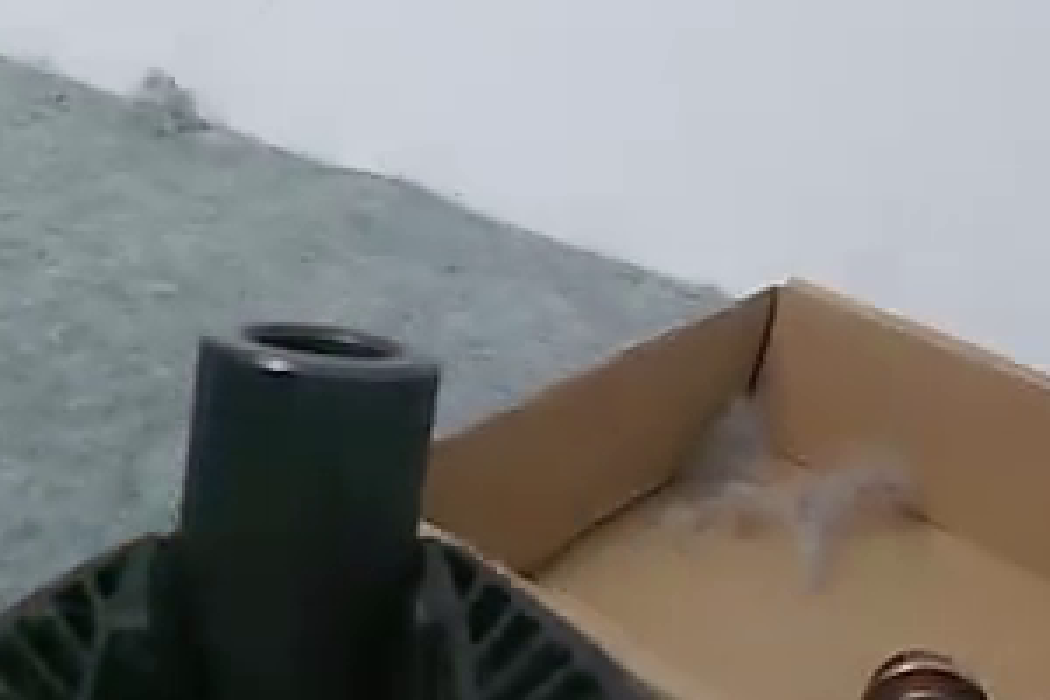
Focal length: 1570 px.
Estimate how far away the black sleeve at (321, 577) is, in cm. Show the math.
Actual size ≈ 1.8 cm
Opposite edges: (176, 560), (413, 588)
Size in the image = √((413 − 176)² + (588 − 560)²) = 239 px
Depth = focal length × actual size ÷ size in the image = 1570 × 1.8 ÷ 239 = 11.8 cm
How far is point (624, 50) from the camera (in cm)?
51.9
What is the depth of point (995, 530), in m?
0.39
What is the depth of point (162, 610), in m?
0.12
